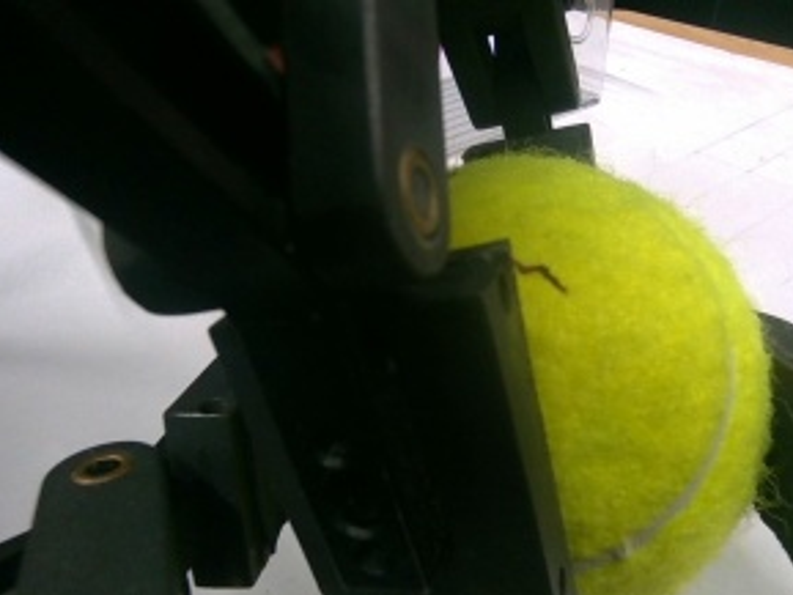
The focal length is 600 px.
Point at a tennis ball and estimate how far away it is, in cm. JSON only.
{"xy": [648, 360], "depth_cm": 5.7}
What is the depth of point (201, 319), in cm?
21.9
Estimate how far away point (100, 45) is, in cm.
2.7
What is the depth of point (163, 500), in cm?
6.8
